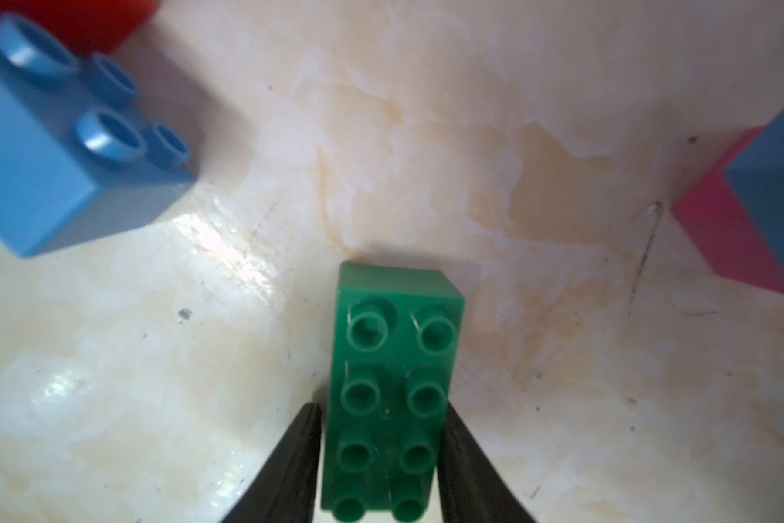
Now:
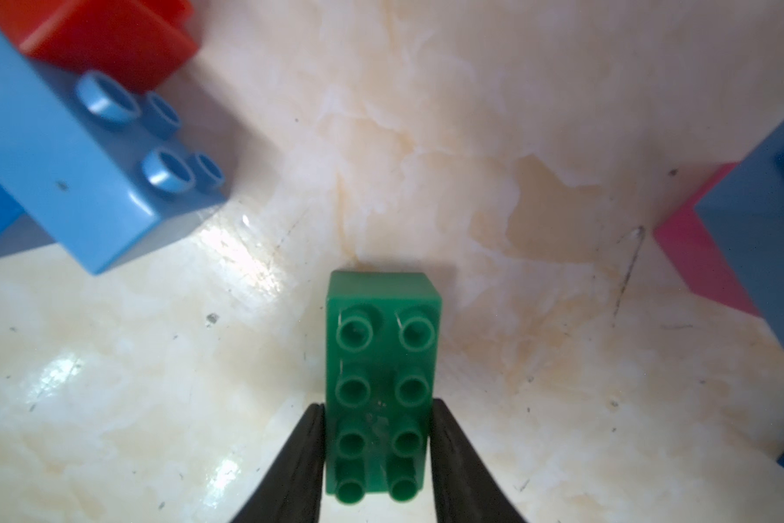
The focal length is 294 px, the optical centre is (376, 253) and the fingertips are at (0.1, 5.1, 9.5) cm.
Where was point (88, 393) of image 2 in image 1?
[51, 400]
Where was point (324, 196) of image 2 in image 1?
[304, 173]
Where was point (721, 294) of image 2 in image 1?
[749, 275]
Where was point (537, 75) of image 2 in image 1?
[540, 32]
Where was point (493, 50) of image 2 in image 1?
[490, 5]
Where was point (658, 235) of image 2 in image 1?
[677, 211]
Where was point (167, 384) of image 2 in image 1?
[137, 387]
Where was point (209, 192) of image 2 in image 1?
[171, 169]
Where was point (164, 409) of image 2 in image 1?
[135, 416]
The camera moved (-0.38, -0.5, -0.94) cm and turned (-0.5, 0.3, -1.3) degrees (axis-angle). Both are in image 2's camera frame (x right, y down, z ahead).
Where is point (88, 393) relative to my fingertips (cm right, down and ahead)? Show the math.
In image 1: (51, 400)
Lens distortion: small
With the camera's turn undone = (51, 400) rotated by (0.5, -0.3, 1.3) degrees = (46, 390)
Parallax in x = 46 − 88 = -42 px
Pixels from centre = 46 − 376 = -330 px
Depth = (focal length × move right − pixels from centre × move ahead) ÷ parallax = (294 × (-0.38) − (-330) × (-0.94)) ÷ (-42) = (-111.72 − 310.2) ÷ (-42) = -421.92 ÷ (-42) = 10.0 cm
Right of the camera ≈ -9.8 cm
Down from the camera ≈ 4.5 cm
From the fingertips = (right, down, depth) − fingertips = (-9.8, 4.5, 10.0) − (0.1, 5.1, 9.5) = (-9.9, -0.6, 0.5) cm
Is that point where the fingertips would close? no
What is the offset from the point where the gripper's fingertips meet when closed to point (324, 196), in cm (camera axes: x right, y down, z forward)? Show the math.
In image 1: (304, 173)
Lens distortion: small
With the camera's turn undone = (304, 173) rotated by (0.5, -0.3, 1.3) degrees = (304, 168)
Parallax in y = 168 − 196 = -28 px
Pixels from centre = 168 − 253 = -85 px
Depth = (focal length × move down − pixels from centre × move ahead) ÷ parallax = (294 × (-0.5) − (-85) × (-0.94)) ÷ (-28) = (-147 − 79.9) ÷ (-28) = -226.9 ÷ (-28) = 8.1 cm
Right of the camera = (x − centre x) × depth ÷ focal length = (324 − 376) × 8.1 ÷ 294 = -1.4 cm
Down from the camera = (y − centre y) × depth ÷ focal length = (196 − 253) × 8.1 ÷ 294 = -1.6 cm
From the fingertips = (right, down, depth) − fingertips = (-1.4, -1.6, 8.1) − (0.1, 5.1, 9.5) = (-1.5, -6.7, -1.4) cm
Is that point where the fingertips would close? no
